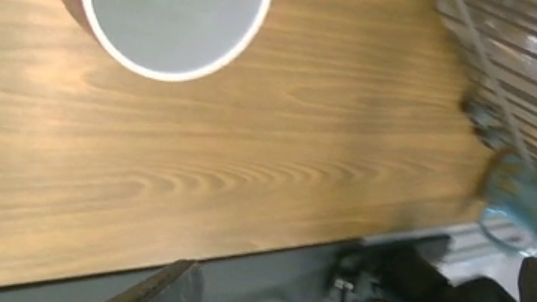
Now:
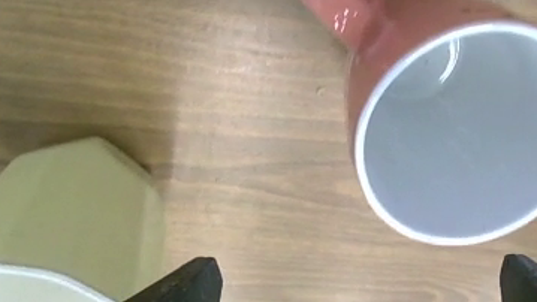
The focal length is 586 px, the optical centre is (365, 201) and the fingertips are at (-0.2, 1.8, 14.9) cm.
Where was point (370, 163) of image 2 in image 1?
[93, 4]
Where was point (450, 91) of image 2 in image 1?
out of view
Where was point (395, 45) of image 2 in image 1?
out of view
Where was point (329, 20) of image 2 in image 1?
out of view
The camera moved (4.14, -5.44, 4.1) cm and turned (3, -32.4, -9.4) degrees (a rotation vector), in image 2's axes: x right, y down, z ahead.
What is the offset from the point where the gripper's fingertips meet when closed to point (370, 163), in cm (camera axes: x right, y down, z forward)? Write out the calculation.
In image 1: (93, 4)
Lens distortion: small
Corrected for the turn = (93, 4) rotated by (-3, 32.4, 9.4) degrees = (472, 39)
Shift in y = 39 - 163 = -124 px
Pixels from centre = 39 - 201 = -162 px
Depth = (focal length · move down - pixels from centre · move ahead) / shift = (586 · (-5.44) - (-162) · 4.1) / (-124) = (-3187.84 - (-664.2)) / (-124) = -2523.64 / (-124) = 20.4 cm
Right of the camera = (x - centre x) · depth / focal length = (370 - 365) · 20.4 / 586 = 0.2 cm
Down from the camera = (y - centre y) · depth / focal length = (163 - 201) · 20.4 / 586 = -1.3 cm
From the fingertips = (right, down, depth) - fingertips = (0.2, -1.3, 20.4) - (-0.2, 1.8, 14.9) = (0.4, -3.1, 5.5) cm
If I closed now, would that point be between the fingertips? no
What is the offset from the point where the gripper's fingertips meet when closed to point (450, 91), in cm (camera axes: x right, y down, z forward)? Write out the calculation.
In image 1: out of view, so can't triangulate
Depth ≈ 27.2 cm
Right of the camera = (x - centre x) · depth / focal length = (450 - 365) · 27.2 / 586 = 3.9 cm
Down from the camera = (y - centre y) · depth / focal length = (91 - 201) · 27.2 / 586 = -5.1 cm
From the fingertips = (right, down, depth) - fingertips = (3.9, -5.1, 27.2) - (-0.2, 1.8, 14.9) = (4.1, -6.9, 12.3) cm
If I closed now, would that point be between the fingertips? no
